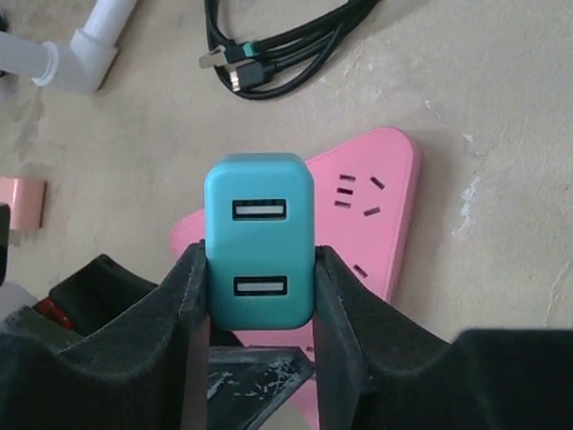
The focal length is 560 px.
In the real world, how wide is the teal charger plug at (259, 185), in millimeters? It's about 25 millimeters across.
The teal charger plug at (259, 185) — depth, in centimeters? The teal charger plug at (259, 185) sits about 12.7 centimeters away.
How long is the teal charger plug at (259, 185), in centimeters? Somewhere around 4.0 centimeters.
